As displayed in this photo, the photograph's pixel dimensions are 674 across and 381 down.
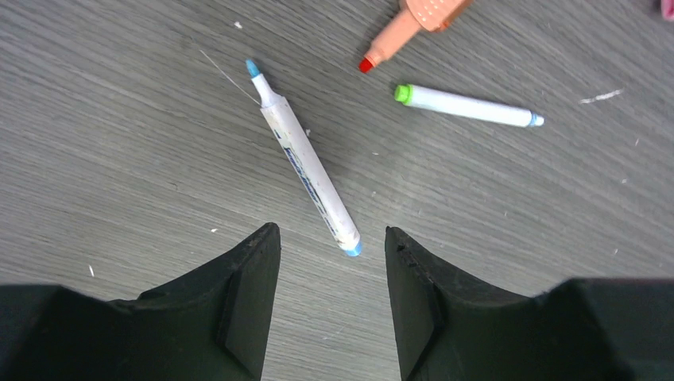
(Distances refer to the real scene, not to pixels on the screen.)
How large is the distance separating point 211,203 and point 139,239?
4.4cm

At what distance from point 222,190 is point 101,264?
0.08m

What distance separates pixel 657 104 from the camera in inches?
7.49

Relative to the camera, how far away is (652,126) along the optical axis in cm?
19.6

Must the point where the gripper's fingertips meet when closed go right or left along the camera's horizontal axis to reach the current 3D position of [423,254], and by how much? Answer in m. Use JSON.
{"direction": "right", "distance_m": 0.029}

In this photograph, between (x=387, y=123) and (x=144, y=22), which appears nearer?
(x=144, y=22)

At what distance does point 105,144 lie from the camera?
15.9cm

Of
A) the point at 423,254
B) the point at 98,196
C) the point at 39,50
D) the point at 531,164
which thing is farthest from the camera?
the point at 531,164

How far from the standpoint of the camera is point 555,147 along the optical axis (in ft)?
0.63

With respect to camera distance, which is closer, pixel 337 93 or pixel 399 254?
pixel 399 254

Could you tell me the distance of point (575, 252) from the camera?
226 mm

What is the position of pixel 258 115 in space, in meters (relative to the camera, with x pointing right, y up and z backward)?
(-0.037, 0.037, -0.163)

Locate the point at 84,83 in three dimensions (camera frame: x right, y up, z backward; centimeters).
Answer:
(-11.0, 4.8, -14.8)

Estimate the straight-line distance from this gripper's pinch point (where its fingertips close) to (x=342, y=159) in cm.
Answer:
4.5

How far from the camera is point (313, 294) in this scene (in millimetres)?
210

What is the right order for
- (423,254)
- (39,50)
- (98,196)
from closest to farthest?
(423,254) < (39,50) < (98,196)

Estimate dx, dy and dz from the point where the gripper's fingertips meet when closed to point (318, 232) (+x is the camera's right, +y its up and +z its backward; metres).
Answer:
(-0.008, -0.005, -0.044)

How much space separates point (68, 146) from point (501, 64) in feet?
0.69

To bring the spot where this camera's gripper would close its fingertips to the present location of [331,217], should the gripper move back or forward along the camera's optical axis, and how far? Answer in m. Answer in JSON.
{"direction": "forward", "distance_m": 0.031}

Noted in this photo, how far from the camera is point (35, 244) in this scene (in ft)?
0.57

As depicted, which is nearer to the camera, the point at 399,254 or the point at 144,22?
the point at 399,254

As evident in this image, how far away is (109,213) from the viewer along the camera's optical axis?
0.565 ft

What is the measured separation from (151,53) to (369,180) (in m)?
0.12

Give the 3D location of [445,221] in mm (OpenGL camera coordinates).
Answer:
(64, -17, -202)

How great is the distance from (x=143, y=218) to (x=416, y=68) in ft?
0.51

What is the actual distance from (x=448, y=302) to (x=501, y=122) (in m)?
0.14

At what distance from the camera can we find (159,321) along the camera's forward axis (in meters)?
0.05
